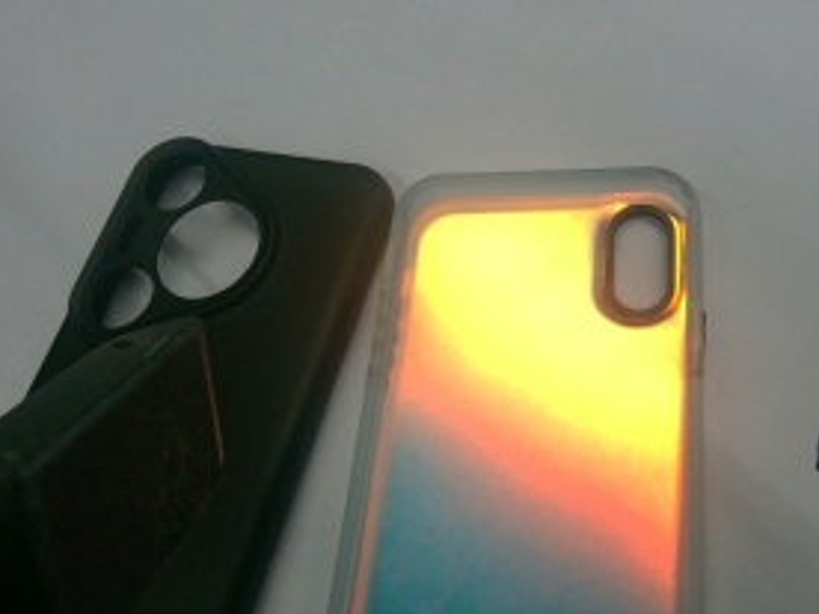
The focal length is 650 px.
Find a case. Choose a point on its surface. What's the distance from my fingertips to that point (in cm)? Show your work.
Where the fingertips would meet: at (524, 393), depth ≈ 11.2 cm
Case: at (529, 479), depth ≈ 14.3 cm
Ahead = object depth - fingertip depth = 14.3 - 11.2 = 3.1 cm
Right of the fingertips ≈ 0.4 cm
Down from the fingertips ≈ 2.1 cm
Straight-line distance = √(ahead² + right² + down²) = √(3.1² + 0.4² + 2.1²) = 3.8 cm
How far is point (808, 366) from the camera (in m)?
0.142
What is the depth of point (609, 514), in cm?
13.7
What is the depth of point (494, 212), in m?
0.169
